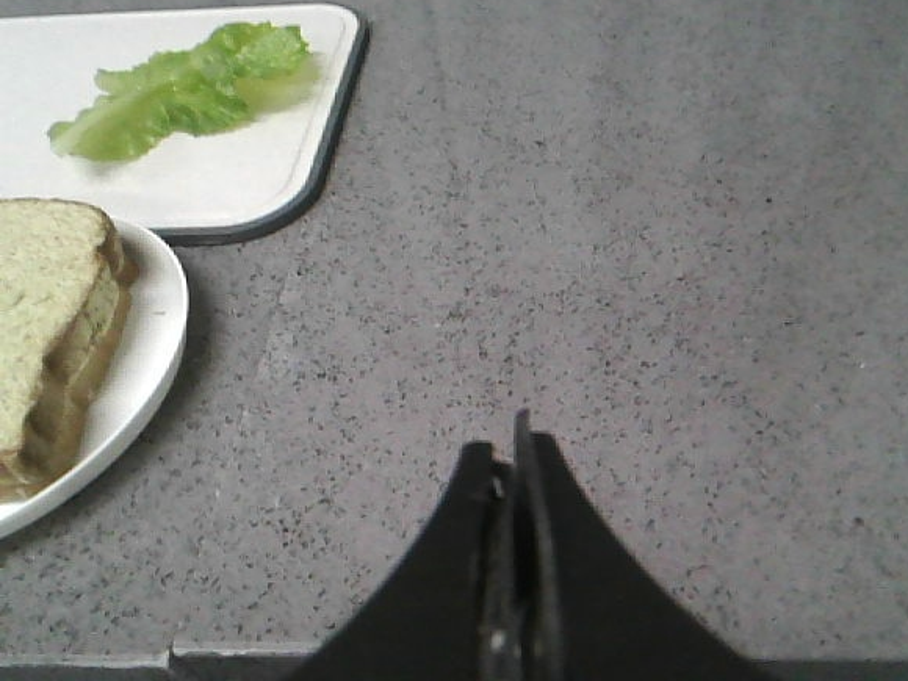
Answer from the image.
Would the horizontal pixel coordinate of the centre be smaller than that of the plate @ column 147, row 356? no
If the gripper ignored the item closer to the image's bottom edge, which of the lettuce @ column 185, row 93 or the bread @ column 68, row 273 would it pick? the lettuce
